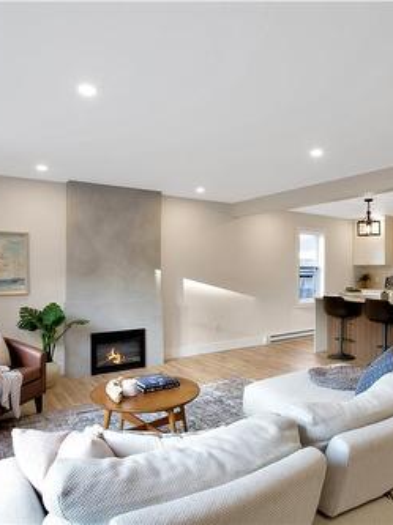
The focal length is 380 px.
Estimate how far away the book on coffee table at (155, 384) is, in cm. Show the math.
Opposite edges: (136, 386), (178, 378)
Actual span: about 32.4 cm
Apparent span = sqrt((178 - 136)^2 + (386 - 378)^2) = 43 px
Distance from the camera = focal length * actual span / apparent span = 380 * 32.4 / 43 = 286.3 cm
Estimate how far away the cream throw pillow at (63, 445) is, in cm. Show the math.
Opposite edges: (14, 455), (115, 455)
Actual span: about 31.3 cm
Apparent span = 115 - 14 = 101 px
Distance from the camera = focal length * actual span / apparent span = 380 * 31.3 / 101 = 117.8 cm
